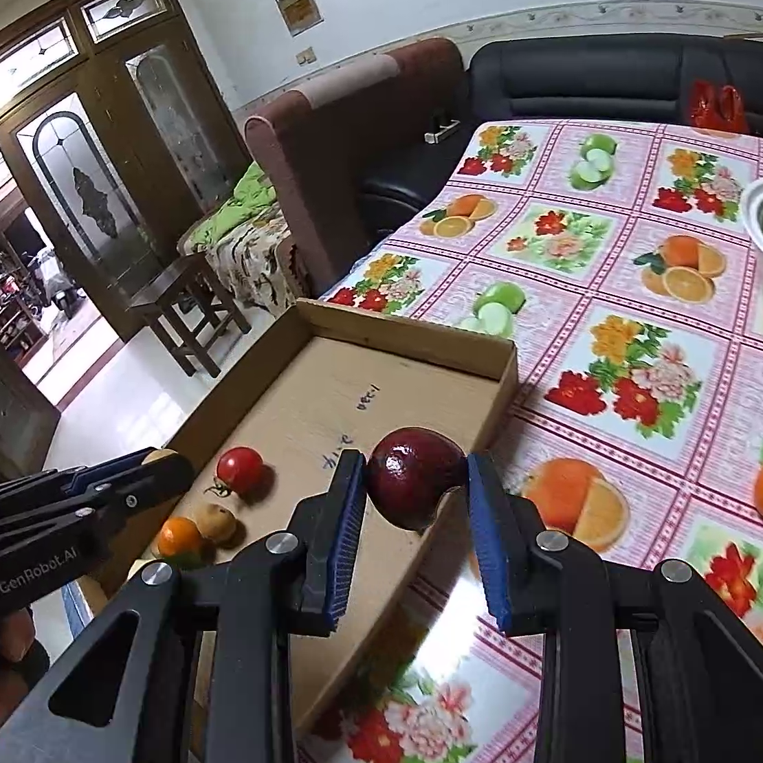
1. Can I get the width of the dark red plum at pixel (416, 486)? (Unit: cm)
2.8 cm
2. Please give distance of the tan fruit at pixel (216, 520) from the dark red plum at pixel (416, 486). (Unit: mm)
189 mm
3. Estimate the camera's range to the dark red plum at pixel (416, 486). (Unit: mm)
109 mm
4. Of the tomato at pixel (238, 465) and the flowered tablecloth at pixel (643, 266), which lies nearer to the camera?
the tomato
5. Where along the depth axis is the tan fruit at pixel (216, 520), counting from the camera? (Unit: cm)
23.3 cm
